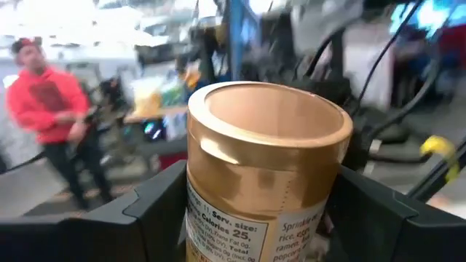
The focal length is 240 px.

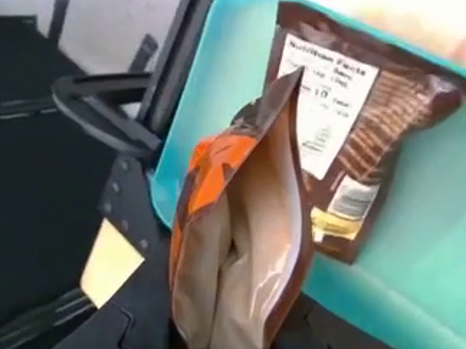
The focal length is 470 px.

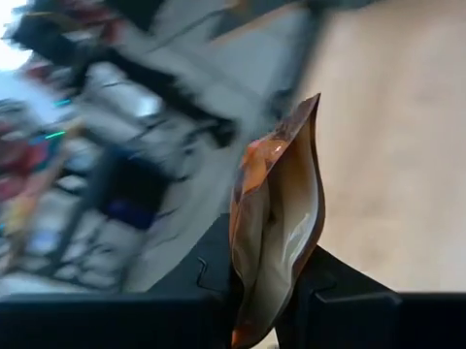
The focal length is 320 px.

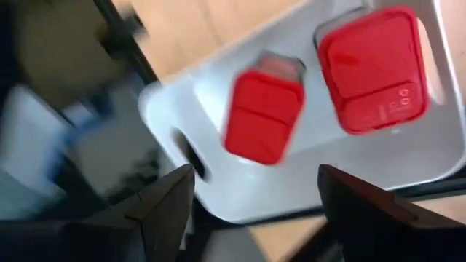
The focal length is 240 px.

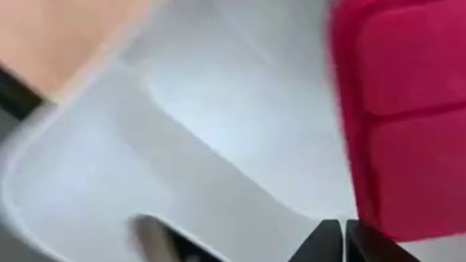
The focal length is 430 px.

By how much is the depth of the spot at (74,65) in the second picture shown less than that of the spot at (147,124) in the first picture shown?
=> 0.68 meters
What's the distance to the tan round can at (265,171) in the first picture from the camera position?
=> roughly 0.07 meters
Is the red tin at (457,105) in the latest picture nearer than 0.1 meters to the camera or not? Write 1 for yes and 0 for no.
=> 1
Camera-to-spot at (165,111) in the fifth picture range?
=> roughly 0.19 meters
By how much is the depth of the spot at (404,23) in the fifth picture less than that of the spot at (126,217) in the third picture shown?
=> 2.25 meters
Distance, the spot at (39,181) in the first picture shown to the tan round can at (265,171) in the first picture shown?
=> roughly 4.63 meters
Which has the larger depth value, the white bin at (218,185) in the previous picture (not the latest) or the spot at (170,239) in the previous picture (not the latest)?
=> the white bin at (218,185) in the previous picture (not the latest)
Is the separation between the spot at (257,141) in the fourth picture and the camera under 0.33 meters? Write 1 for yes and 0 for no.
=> 1
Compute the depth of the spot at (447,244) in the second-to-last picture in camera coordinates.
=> roughly 0.05 meters
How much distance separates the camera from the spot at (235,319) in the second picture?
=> roughly 0.07 meters
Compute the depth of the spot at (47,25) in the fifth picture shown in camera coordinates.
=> roughly 0.18 meters
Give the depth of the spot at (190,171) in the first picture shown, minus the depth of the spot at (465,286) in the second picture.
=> -0.15 meters
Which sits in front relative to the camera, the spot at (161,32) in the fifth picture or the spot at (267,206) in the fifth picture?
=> the spot at (161,32) in the fifth picture
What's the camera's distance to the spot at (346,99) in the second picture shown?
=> roughly 0.20 meters
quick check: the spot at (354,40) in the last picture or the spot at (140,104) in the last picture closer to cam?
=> the spot at (354,40) in the last picture
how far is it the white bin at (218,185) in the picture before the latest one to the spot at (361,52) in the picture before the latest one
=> roughly 0.17 meters
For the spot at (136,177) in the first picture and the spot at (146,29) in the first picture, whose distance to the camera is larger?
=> the spot at (146,29) in the first picture
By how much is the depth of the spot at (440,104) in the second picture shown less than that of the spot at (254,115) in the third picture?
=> 1.89 meters
